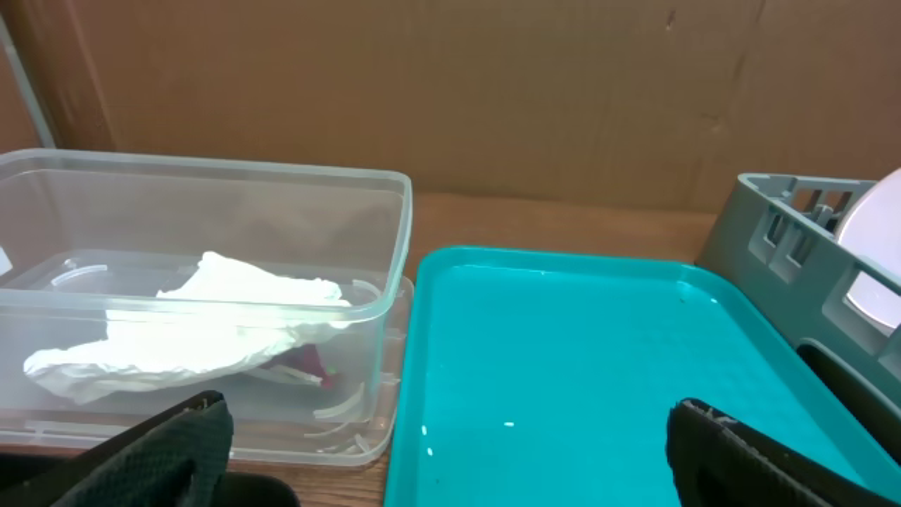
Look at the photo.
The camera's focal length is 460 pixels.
On which side, left or right, of the fingers is the red packet at pixel column 303, row 369? Tell me briefly. -> Going by the photo, left.
Camera distance of the red packet at pixel column 303, row 369, in centimeters? Tell me briefly. -> Around 25.3 cm.
